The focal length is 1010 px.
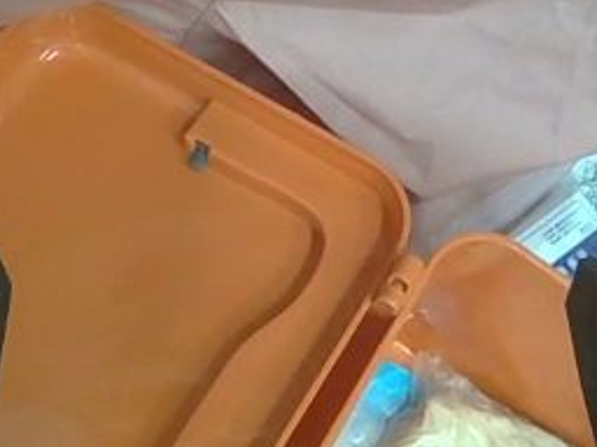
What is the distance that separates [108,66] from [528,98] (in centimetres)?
15.8

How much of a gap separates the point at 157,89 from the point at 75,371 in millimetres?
103

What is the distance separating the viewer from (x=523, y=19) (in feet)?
1.173

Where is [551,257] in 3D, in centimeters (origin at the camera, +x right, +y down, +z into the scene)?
(11.1, 1.4, 44.3)

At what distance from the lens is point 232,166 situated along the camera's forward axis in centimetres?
34.7

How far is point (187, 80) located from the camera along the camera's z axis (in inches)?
13.80

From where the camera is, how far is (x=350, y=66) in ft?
1.180

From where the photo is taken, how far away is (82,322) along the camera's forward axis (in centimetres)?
32.8

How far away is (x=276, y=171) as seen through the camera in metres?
0.344

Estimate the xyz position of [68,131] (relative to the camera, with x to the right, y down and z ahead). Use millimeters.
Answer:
(-81, -33, 351)

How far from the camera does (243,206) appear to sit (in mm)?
345

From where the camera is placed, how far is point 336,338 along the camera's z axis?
32.0cm

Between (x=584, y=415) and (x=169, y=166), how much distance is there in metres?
0.200

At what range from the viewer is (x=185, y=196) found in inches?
13.61

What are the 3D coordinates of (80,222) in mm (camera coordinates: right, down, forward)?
(-74, -1, 341)
